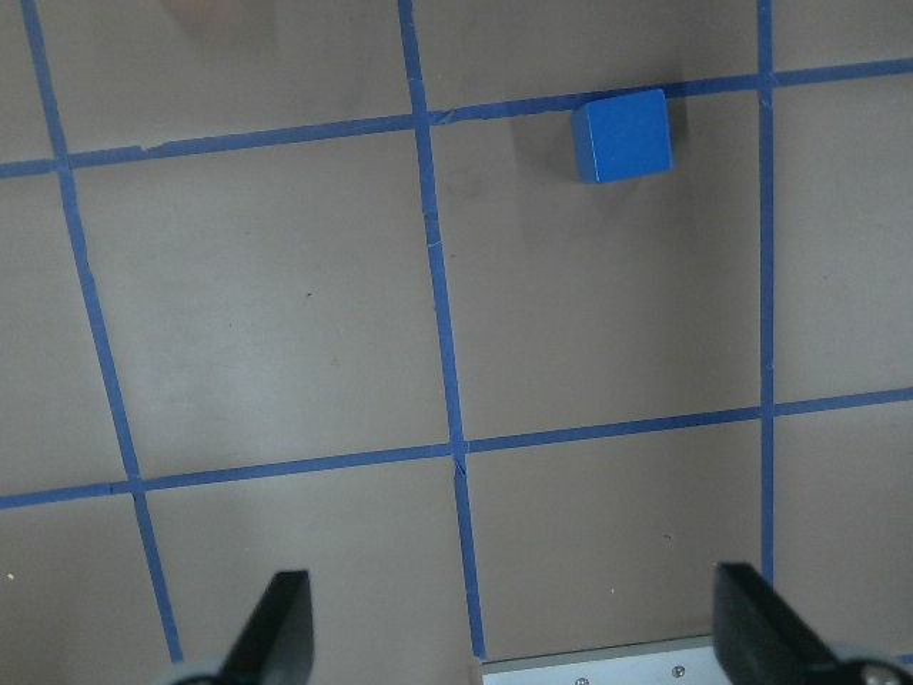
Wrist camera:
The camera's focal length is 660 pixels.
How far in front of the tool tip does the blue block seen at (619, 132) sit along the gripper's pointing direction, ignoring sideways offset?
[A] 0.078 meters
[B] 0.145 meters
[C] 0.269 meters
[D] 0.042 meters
C
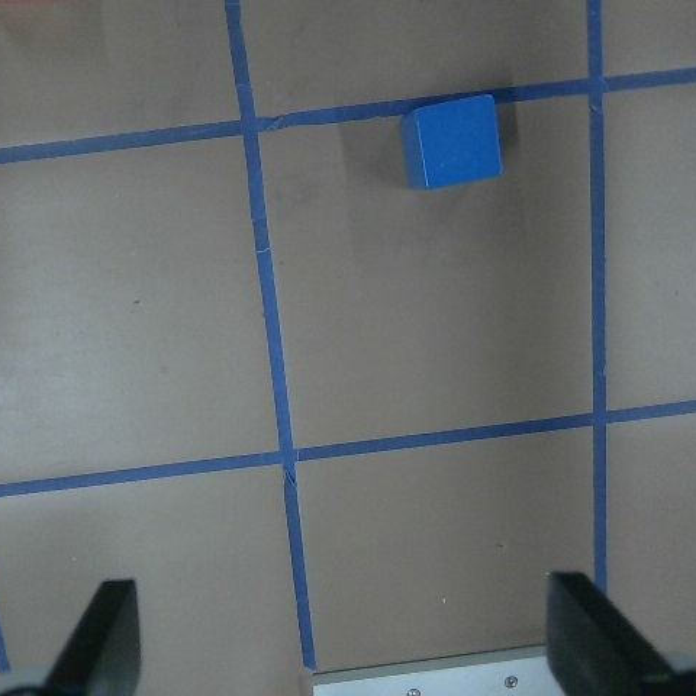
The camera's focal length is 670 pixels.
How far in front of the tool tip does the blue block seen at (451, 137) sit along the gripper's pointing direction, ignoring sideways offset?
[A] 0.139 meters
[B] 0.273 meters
B
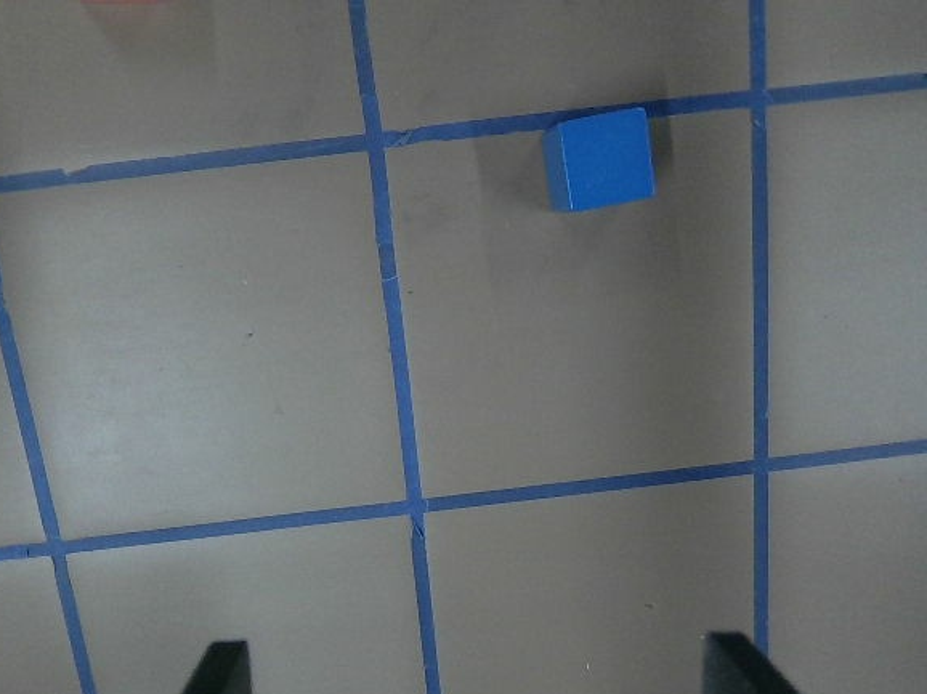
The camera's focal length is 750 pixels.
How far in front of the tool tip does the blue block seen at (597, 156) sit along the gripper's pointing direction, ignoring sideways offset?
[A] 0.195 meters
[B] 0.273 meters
B
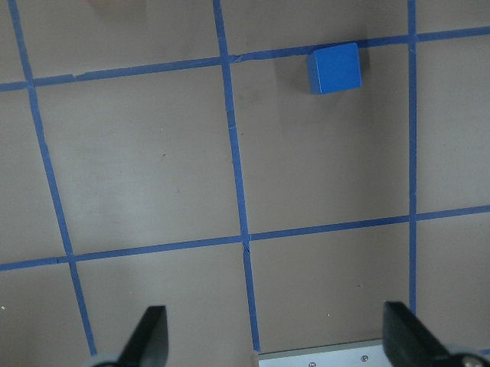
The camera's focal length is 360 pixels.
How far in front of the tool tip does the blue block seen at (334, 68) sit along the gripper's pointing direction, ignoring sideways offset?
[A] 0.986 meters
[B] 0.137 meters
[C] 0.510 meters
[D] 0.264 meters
D
